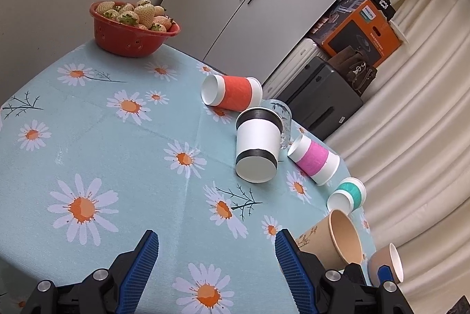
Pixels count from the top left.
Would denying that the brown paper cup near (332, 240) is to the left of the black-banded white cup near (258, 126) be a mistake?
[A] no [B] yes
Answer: A
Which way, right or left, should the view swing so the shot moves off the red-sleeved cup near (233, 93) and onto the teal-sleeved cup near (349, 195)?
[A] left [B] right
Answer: B
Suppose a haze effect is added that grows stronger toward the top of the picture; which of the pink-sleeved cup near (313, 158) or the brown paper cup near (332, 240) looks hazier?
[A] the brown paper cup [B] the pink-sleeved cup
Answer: B
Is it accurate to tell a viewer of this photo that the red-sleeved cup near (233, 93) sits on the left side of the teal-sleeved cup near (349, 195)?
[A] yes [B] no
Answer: A
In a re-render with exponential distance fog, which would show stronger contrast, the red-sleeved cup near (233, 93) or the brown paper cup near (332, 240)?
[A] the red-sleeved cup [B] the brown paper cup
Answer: B
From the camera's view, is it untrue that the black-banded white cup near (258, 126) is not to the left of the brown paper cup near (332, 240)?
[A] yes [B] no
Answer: A
